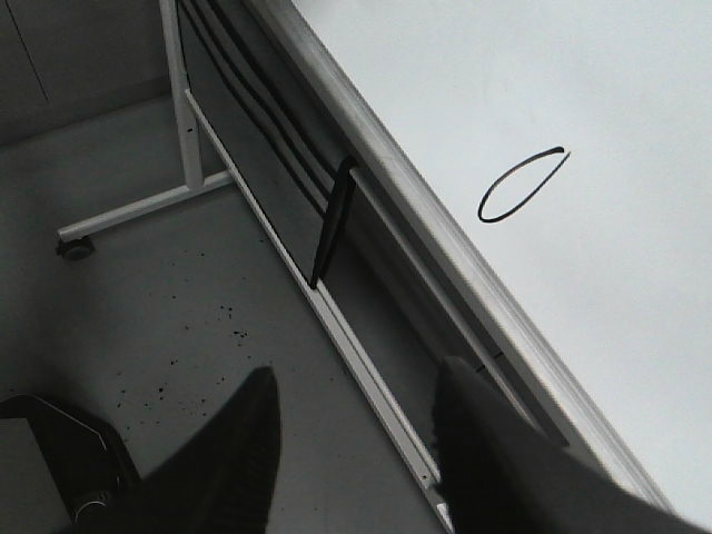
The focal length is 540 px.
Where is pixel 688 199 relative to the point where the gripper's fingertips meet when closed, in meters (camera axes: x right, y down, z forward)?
(0.162, -0.059, 0.155)

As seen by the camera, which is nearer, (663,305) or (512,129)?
(663,305)

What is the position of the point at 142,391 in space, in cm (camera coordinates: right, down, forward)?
(-42.3, 26.4, 106.7)

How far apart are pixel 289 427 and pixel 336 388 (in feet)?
0.399

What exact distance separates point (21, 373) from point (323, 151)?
2.777 ft

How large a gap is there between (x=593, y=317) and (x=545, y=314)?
0.027 m

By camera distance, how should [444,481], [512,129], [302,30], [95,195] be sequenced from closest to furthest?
[444,481] < [512,129] < [302,30] < [95,195]

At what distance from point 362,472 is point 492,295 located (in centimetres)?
83.0

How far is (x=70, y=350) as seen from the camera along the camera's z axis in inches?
42.37

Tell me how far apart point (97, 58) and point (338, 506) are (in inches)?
40.54

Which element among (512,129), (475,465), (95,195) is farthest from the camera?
(95,195)

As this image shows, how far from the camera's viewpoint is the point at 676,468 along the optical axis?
11.50 inches

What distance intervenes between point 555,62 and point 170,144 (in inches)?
46.75

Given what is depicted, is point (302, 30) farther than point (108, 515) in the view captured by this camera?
Yes

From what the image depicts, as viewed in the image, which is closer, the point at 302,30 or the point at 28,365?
the point at 302,30

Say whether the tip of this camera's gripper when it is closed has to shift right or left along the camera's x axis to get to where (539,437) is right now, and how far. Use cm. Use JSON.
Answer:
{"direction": "right", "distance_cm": 2.6}

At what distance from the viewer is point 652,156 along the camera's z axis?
0.922 ft

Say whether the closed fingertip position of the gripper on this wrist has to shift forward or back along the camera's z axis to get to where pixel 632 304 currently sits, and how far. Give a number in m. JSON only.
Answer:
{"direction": "forward", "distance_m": 0.179}

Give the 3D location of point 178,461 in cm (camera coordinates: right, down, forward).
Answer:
(-2.6, 2.9, 7.7)

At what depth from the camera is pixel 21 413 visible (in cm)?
87.7

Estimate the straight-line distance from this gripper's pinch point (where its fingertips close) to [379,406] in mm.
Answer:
617

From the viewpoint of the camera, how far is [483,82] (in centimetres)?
34.0

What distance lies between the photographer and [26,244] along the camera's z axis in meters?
1.157

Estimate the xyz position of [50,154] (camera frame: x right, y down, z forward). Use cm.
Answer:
(-71.2, -23.3, 126.4)

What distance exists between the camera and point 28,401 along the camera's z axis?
2.936 feet

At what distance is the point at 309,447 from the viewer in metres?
1.075

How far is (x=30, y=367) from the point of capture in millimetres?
1047
